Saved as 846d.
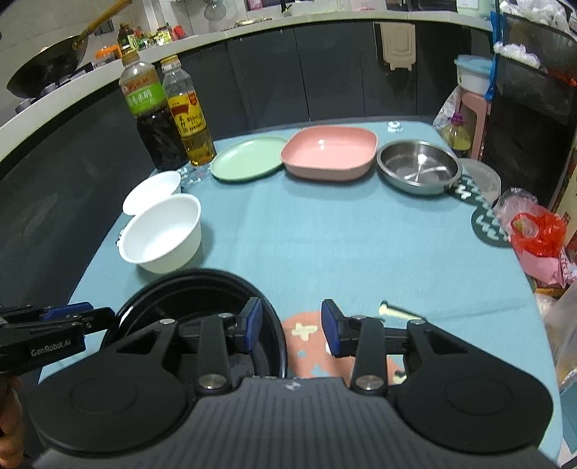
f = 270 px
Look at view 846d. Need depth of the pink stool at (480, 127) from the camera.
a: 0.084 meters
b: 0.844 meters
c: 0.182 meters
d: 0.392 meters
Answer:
b
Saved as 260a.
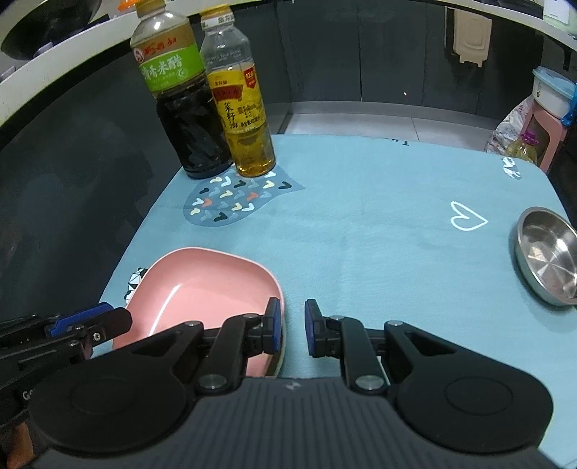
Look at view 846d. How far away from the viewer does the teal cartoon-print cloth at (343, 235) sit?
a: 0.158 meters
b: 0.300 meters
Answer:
b
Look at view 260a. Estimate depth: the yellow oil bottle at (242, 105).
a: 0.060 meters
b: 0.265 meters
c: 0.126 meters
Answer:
b
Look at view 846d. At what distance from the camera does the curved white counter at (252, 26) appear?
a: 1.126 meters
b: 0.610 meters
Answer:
a
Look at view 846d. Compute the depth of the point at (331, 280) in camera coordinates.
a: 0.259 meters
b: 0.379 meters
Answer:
a
